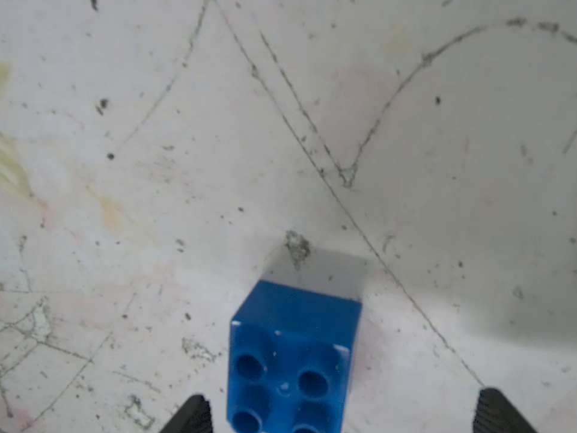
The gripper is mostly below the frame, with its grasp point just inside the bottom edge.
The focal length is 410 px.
Left or right: which way must the jaws travel to line up with the loose blue square lego brick near (292, 376)?
left

